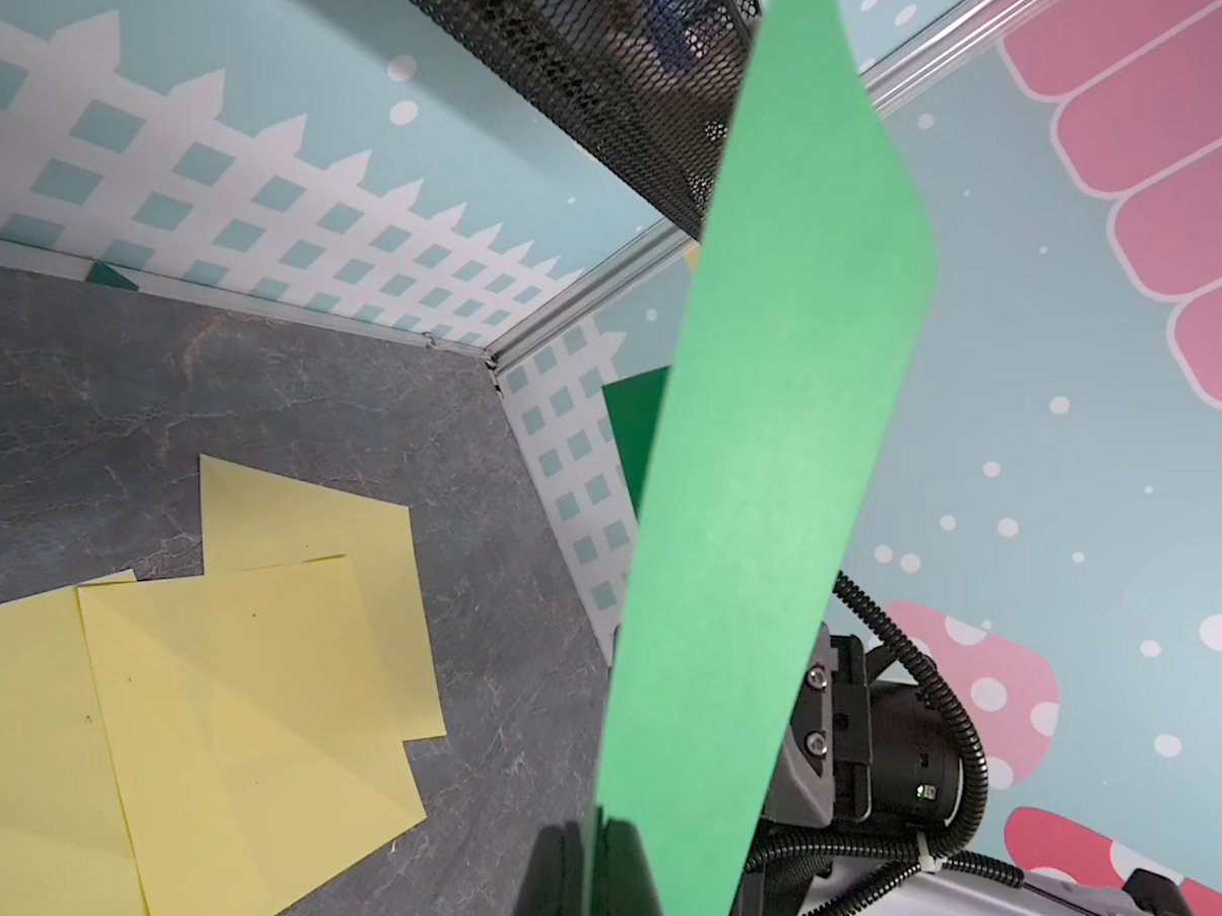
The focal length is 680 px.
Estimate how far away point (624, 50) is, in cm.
27.2
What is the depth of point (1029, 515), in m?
0.673
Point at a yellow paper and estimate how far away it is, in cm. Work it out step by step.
Position in the image: (253, 732)
Opposite edges: (120, 784), (389, 709)
Apparent size = √((389 - 120)² + (784 - 709)²) = 279 px
Real size ≈ 17.7 cm
Distance from the camera = focal length × real size / apparent size = 680 × 17.7 / 279 = 43.1 cm
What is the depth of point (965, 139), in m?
0.689
